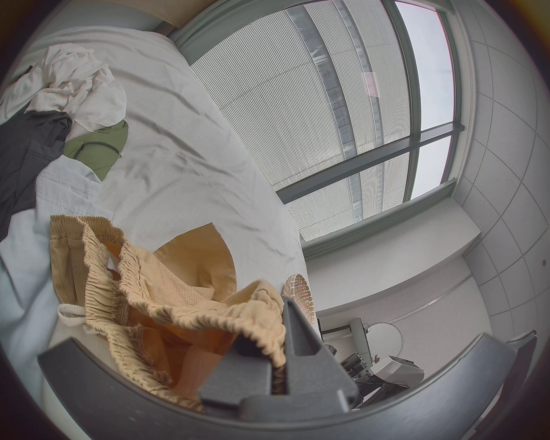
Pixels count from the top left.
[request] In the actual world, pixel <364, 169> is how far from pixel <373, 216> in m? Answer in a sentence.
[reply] The vector from pixel <364, 169> to pixel <373, 216> has a length of 0.77m.
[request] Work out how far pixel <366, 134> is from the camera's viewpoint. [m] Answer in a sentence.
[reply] Pixel <366, 134> appears at a camera distance of 1.16m.
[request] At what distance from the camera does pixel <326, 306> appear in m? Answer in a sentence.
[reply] The camera sees pixel <326, 306> at a depth of 1.70m.
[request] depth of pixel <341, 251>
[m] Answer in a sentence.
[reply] Judging by eye, pixel <341, 251> is 2.02m from the camera.
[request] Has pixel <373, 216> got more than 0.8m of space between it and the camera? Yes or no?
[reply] yes
